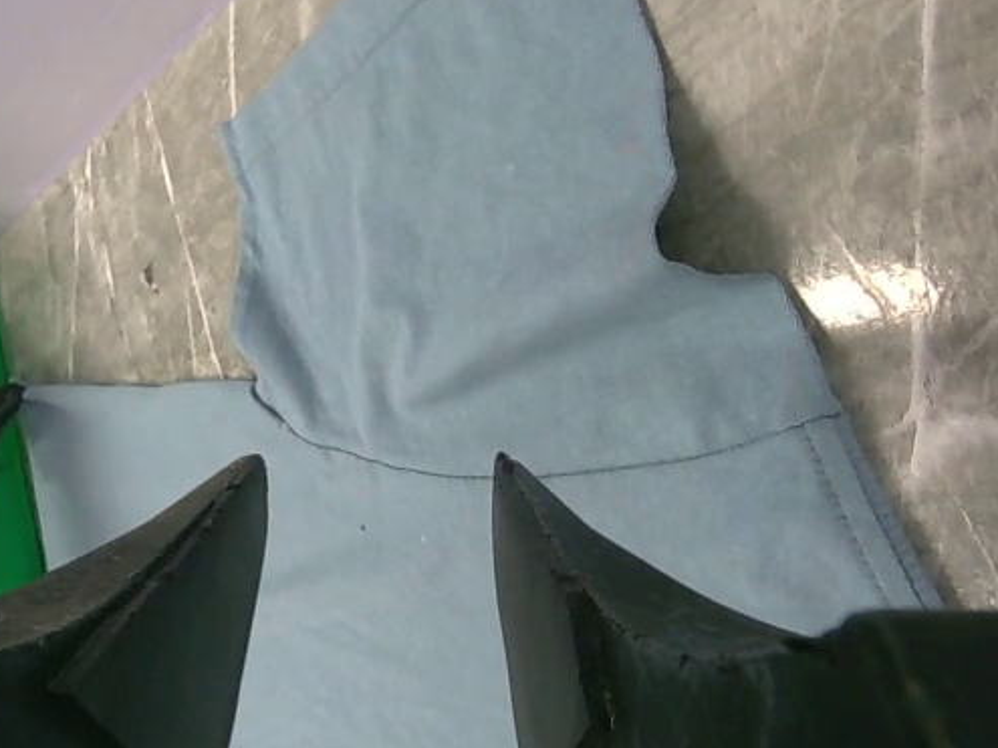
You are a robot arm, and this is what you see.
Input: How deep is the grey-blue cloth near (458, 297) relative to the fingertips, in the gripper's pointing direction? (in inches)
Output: Approximately 3.9 in.
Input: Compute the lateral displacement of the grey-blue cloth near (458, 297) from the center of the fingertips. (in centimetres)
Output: 2.1 cm right.
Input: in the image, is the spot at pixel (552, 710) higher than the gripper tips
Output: No.
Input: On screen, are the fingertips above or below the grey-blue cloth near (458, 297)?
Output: Below.
